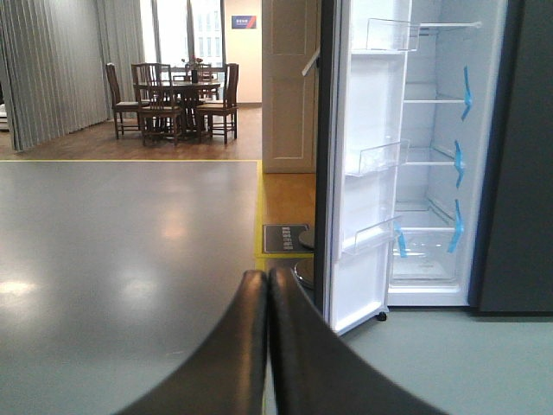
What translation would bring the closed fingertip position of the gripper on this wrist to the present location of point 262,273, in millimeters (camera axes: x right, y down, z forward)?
(-1, -8, -11)

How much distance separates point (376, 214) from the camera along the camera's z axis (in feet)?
5.080

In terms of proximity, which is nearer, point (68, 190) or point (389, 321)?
point (389, 321)

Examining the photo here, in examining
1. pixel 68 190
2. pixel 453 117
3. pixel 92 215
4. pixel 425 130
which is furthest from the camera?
pixel 68 190

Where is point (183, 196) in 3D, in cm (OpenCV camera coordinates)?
(-66.4, 6.0, 342.7)

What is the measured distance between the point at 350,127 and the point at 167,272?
1285mm

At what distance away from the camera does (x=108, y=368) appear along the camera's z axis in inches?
58.74

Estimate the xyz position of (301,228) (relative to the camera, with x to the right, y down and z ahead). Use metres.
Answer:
(0.227, 0.252, 2.711)

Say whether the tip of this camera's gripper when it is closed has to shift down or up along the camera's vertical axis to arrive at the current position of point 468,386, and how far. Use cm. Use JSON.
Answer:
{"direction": "down", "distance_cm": 60.7}

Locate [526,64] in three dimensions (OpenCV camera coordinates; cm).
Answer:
(89.4, -42.9, 147.5)

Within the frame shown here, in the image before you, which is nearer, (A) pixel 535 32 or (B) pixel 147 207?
(A) pixel 535 32

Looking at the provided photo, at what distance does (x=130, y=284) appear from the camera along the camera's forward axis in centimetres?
206.3

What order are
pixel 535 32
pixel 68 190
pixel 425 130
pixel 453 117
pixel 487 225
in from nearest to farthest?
1. pixel 535 32
2. pixel 487 225
3. pixel 453 117
4. pixel 425 130
5. pixel 68 190

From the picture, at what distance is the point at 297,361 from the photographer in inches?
2.85

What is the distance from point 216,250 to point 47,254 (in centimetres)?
94.7

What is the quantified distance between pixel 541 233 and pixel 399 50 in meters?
0.904

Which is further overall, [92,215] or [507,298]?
[92,215]

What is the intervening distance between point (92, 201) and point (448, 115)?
8.582ft

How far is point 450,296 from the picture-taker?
1.803 m

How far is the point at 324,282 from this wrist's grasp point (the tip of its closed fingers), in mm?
1368

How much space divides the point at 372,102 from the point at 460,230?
2.421ft

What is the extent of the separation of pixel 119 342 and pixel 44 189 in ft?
8.232

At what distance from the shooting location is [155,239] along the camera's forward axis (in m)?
2.591

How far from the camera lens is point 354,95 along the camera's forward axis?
4.348ft

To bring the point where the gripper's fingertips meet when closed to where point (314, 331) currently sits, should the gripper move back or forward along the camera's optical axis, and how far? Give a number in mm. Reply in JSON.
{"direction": "back", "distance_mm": 37}

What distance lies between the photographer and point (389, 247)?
64.06 inches

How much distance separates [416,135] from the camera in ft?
6.816
